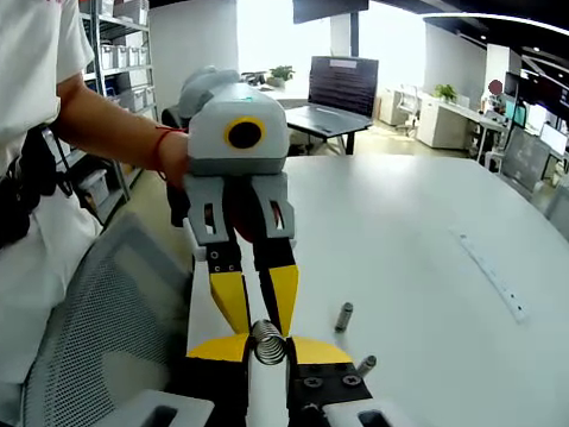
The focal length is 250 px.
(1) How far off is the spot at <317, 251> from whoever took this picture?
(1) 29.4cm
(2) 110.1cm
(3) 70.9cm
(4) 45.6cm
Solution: 4
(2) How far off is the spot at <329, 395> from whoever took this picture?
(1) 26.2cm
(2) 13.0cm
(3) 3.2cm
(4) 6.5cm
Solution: 4
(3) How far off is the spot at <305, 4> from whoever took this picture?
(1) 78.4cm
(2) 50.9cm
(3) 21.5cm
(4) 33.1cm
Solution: 1
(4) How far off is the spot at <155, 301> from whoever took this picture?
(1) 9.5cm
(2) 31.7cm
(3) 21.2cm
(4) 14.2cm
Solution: 2
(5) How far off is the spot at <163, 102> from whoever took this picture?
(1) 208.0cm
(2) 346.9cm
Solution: 2
